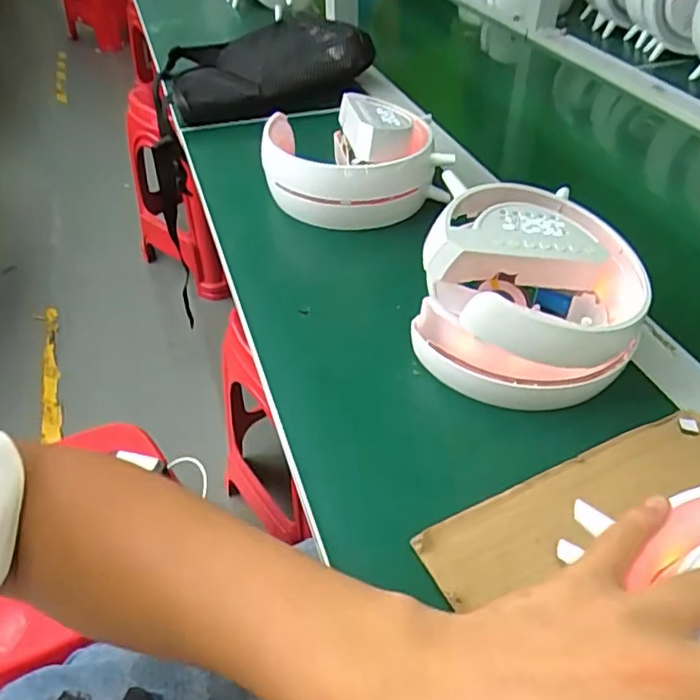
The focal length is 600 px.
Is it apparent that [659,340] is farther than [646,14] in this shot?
No

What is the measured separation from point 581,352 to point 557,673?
20.9 cm

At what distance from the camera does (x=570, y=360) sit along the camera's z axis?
35.9cm

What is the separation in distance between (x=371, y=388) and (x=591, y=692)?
262mm

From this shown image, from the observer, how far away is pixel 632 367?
40.1 cm

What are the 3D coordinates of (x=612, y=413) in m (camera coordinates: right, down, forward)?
(0.165, 0.040, 0.379)

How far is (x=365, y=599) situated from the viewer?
226mm

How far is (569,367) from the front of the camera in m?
0.362

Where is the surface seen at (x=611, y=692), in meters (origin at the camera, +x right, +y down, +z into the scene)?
(0.079, 0.104, 0.183)

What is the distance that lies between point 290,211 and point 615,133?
0.696 m

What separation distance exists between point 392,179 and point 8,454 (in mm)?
362

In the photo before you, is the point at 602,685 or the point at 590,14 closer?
the point at 602,685

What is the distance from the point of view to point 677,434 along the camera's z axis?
14.37 inches

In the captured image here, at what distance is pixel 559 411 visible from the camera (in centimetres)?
38.7

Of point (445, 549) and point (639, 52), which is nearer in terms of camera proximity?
point (445, 549)

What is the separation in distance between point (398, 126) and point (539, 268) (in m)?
0.220

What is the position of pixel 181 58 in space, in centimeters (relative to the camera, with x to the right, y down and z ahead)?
(-22.2, -38.5, 79.5)

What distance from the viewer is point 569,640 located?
0.644 feet

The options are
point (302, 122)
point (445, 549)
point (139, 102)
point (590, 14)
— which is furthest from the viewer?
point (139, 102)

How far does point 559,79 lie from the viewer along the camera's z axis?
1108mm

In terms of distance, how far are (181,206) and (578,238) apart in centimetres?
111.1

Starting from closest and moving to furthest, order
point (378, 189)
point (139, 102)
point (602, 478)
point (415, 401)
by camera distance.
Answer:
1. point (602, 478)
2. point (415, 401)
3. point (378, 189)
4. point (139, 102)

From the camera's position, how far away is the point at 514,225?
407mm
